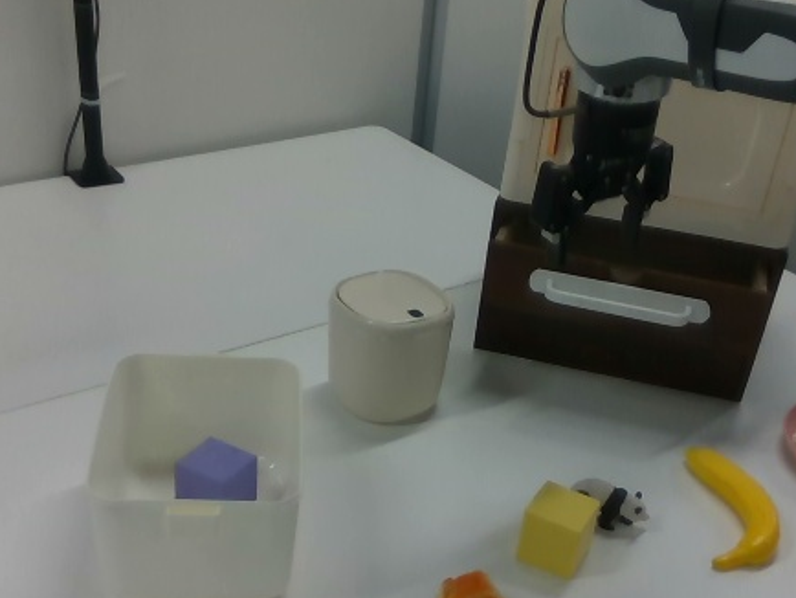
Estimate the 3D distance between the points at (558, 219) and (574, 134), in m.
0.079
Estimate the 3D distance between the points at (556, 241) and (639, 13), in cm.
29.9
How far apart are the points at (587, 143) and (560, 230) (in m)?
0.085
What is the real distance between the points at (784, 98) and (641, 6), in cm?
13.0
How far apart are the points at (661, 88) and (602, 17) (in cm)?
17.9
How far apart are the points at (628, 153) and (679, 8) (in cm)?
24.2
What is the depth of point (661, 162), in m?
1.077
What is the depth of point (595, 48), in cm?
83.5
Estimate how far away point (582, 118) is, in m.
1.014
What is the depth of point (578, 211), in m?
1.053
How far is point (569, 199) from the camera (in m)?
1.058
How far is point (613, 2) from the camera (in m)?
0.811
